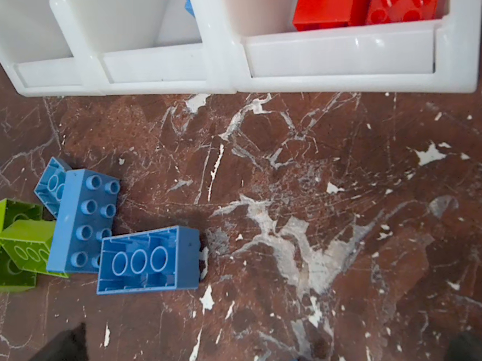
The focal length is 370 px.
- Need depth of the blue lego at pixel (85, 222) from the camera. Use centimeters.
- 25.3 cm
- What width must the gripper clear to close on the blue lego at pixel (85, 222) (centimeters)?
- 3.5 cm
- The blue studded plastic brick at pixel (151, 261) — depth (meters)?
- 0.215 m
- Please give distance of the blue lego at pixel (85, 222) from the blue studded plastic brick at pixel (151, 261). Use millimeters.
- 69 mm
